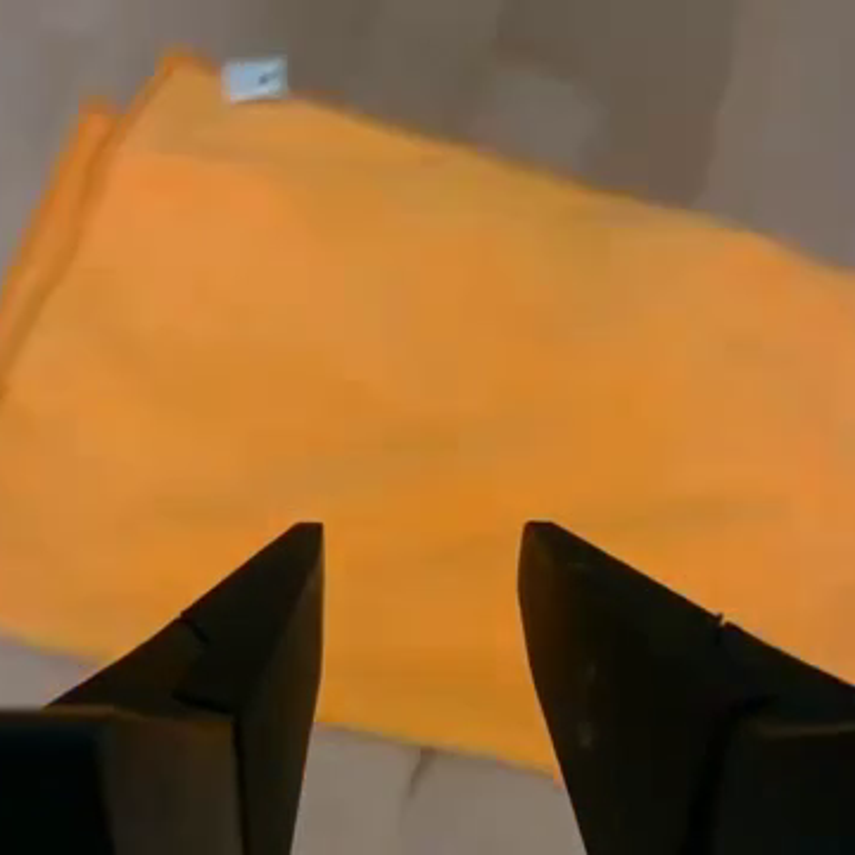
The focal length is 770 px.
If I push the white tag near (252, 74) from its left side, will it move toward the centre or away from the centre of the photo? toward the centre
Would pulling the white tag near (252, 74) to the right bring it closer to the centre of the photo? yes
